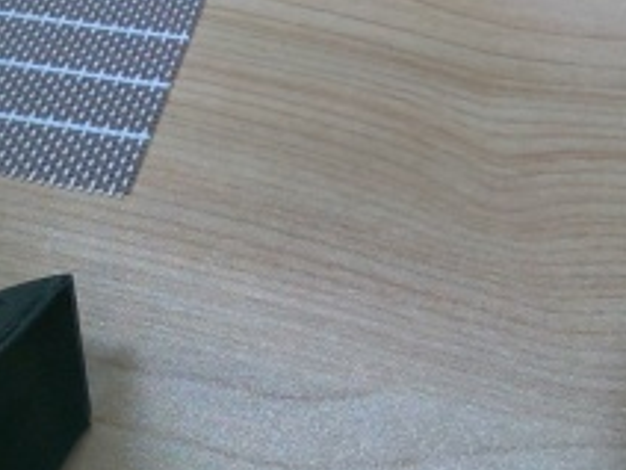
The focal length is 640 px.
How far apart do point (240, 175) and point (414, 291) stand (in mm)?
38

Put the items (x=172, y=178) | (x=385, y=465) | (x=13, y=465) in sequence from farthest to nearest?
(x=172, y=178) → (x=385, y=465) → (x=13, y=465)

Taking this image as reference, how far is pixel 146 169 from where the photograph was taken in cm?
11.9

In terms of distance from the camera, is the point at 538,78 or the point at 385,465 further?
the point at 538,78

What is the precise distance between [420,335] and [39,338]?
0.056 m

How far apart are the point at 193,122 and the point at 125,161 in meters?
0.015

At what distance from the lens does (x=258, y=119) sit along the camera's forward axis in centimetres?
12.3

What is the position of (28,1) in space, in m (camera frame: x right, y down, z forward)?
(-0.061, -0.050, 0.140)

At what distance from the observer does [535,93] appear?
0.125m

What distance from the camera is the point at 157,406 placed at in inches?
3.86

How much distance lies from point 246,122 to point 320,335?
45mm

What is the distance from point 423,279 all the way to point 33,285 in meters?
0.059

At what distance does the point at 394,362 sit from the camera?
0.100 m

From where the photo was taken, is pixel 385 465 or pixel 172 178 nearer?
pixel 385 465

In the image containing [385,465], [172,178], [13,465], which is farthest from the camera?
[172,178]

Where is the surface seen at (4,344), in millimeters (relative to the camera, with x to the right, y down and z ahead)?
(-33, 12, 68)

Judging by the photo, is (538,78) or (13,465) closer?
(13,465)

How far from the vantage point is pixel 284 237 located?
0.111 metres

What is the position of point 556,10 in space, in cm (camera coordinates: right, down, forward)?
(5.2, -4.7, 13.5)

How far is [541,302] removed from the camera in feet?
0.342

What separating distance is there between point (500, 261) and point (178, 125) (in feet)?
0.211

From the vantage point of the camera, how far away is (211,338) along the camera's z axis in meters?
0.103

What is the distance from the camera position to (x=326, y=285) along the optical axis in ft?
0.351
